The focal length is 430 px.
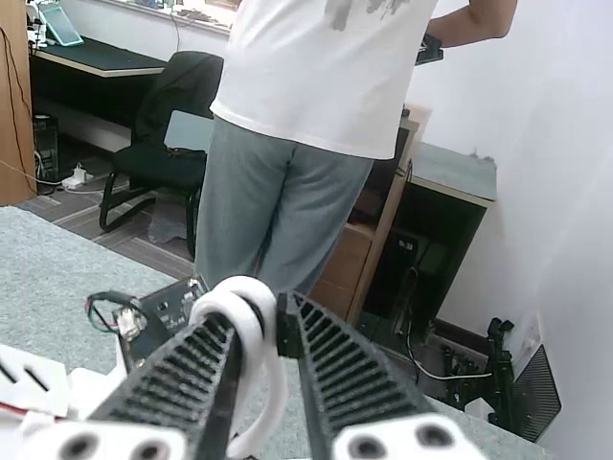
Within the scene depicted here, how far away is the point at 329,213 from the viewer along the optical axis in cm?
86.1

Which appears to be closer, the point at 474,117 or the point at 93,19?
the point at 474,117

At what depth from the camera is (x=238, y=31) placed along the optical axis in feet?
2.454

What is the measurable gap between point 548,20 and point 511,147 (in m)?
0.381

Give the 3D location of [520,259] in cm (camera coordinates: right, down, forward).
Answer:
(74.0, 11.1, 146.9)

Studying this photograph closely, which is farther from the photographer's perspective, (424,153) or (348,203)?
(424,153)

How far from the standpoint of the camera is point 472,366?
60.91 inches

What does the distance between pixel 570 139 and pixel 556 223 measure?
26.1 cm

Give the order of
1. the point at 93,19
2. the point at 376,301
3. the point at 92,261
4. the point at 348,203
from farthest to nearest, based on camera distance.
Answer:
the point at 93,19
the point at 376,301
the point at 348,203
the point at 92,261

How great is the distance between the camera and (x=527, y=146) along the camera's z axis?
55.14 inches

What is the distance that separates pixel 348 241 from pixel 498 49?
77.7 centimetres

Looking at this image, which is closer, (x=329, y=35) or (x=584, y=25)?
(x=329, y=35)

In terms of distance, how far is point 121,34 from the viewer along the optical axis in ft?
6.757

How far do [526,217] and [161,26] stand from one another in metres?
1.699

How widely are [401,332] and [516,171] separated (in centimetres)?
68.5

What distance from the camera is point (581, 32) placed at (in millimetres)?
1259

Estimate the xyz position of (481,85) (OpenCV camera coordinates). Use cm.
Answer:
(59.2, -46.0, 143.1)

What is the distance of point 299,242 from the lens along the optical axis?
2.934 feet

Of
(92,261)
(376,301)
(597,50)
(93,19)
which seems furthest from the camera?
(93,19)

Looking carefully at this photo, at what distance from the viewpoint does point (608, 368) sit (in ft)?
2.868

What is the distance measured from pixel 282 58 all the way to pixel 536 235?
1.113 m

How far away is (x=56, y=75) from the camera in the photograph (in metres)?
2.140

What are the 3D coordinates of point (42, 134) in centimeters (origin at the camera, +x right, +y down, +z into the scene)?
(-113.4, -40.2, 191.6)
